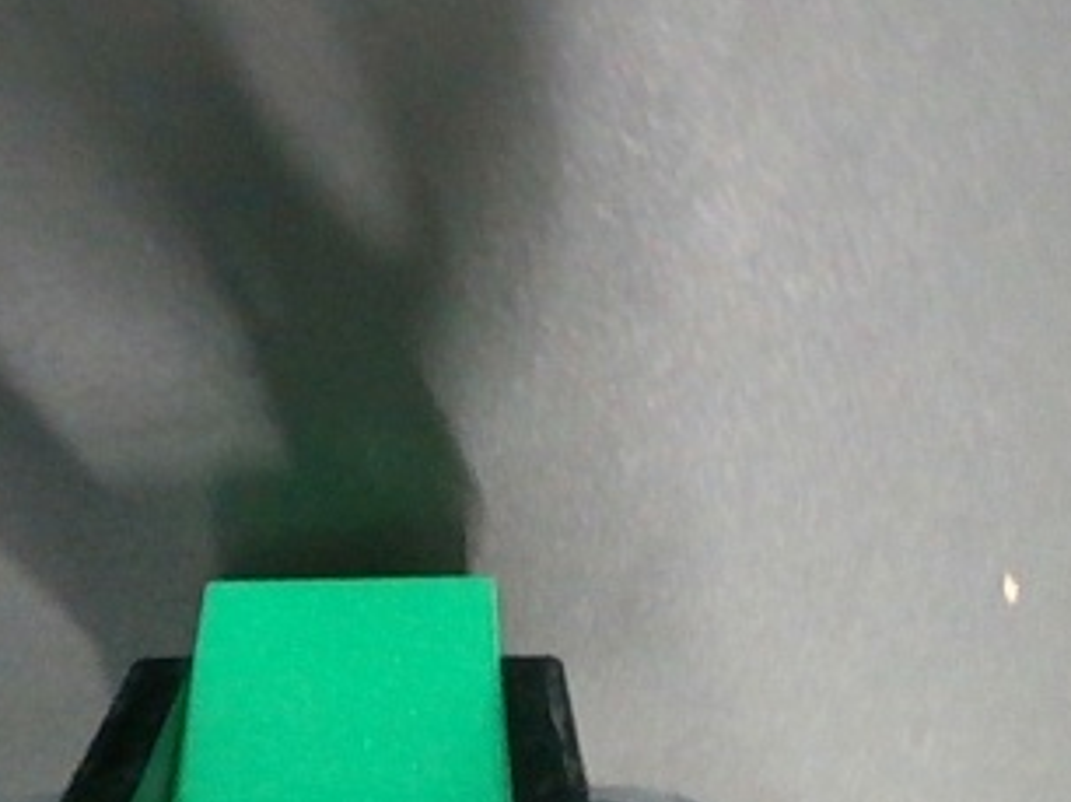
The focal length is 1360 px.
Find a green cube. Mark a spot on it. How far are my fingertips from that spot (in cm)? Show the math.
Where the fingertips would meet: pixel (349, 794), depth ≈ 16.4 cm
Green cube: pixel (337, 765), depth ≈ 13.6 cm
Forward = object depth - fingertip depth = 13.6 - 16.4 = -2.8 cm
Right of the fingertips ≈ 0.1 cm
Down from the fingertips ≈ -1.4 cm
Straight-line distance = √(forward² + right² + down²) = √((-2.8)² + 0.1² + (-1.4)²) = 3.1 cm
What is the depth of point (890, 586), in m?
0.188
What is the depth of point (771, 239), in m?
0.154
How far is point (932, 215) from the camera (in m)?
0.155
